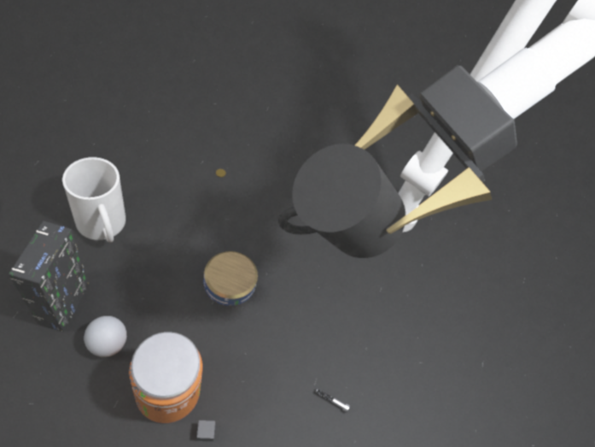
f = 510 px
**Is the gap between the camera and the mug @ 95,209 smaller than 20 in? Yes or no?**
no

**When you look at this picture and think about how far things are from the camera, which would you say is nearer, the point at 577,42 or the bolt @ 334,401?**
the point at 577,42

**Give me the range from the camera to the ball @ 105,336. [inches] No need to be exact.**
roughly 28 in

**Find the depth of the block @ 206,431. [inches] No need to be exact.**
roughly 27 in

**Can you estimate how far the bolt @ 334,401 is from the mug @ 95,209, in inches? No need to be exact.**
roughly 18 in

